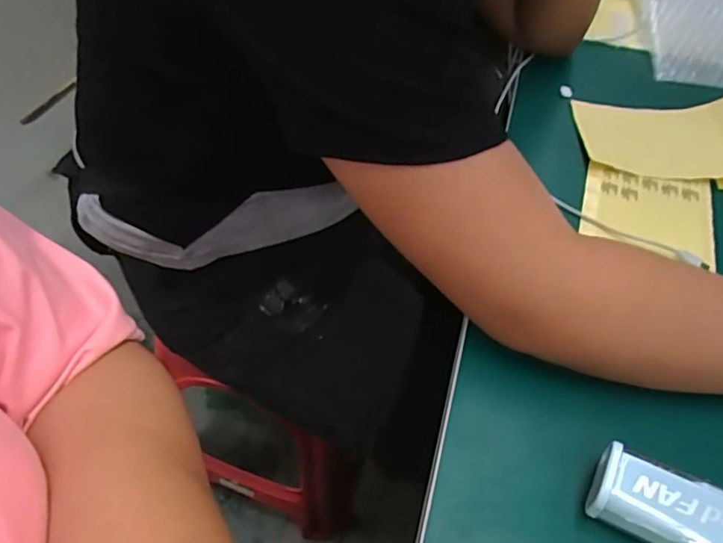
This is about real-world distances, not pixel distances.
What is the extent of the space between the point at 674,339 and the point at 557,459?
0.318ft

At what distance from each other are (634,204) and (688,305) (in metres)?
0.163

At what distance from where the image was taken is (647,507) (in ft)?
0.864

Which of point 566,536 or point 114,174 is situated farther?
point 114,174

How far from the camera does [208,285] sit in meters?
0.538

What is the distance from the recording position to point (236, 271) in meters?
0.531

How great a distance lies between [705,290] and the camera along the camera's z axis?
0.323 metres

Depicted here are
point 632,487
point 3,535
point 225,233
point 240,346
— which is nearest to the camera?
point 3,535

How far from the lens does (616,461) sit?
0.921 ft

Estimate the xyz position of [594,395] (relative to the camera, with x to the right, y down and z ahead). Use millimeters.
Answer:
(144, 77, 331)

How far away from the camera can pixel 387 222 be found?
12.78 inches

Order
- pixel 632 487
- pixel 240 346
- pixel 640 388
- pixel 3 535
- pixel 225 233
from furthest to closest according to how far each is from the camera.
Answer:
pixel 240 346
pixel 225 233
pixel 640 388
pixel 632 487
pixel 3 535

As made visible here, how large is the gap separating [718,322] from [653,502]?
11.9 cm

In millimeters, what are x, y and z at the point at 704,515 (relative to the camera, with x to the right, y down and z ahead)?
(169, 120, 259)

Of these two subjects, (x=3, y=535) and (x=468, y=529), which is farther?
(x=468, y=529)

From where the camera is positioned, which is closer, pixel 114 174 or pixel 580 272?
pixel 580 272

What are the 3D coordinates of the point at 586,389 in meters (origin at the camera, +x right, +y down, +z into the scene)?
(0.140, 0.074, 0.333)

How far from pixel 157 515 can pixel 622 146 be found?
53.3cm

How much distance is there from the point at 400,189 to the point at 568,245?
9.9 cm

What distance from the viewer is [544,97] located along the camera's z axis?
566 mm

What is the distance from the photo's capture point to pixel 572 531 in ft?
0.923

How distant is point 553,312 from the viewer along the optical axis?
0.999 ft

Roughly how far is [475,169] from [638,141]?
0.342 m
